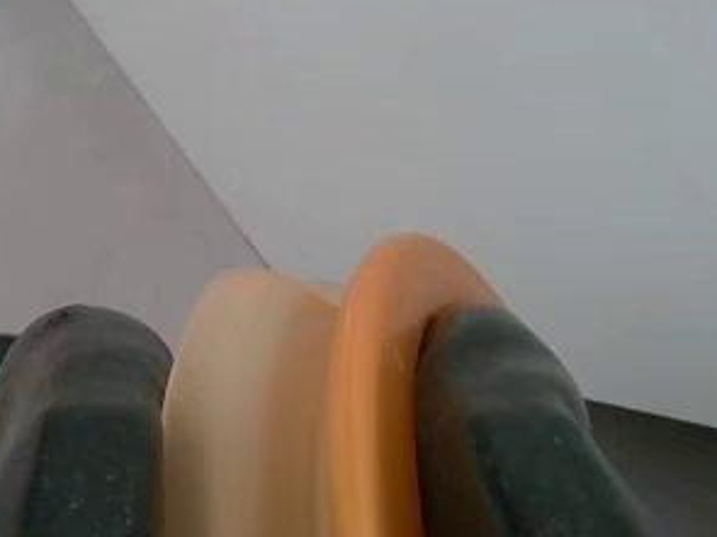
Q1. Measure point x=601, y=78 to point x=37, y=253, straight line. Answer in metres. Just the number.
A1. 0.433

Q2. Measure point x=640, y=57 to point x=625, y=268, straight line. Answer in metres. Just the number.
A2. 0.097

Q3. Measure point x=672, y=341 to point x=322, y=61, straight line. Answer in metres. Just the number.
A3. 0.175

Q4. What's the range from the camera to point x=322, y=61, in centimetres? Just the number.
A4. 41.5

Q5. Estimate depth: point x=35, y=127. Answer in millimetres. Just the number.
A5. 622

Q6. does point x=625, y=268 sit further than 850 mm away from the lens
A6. nope

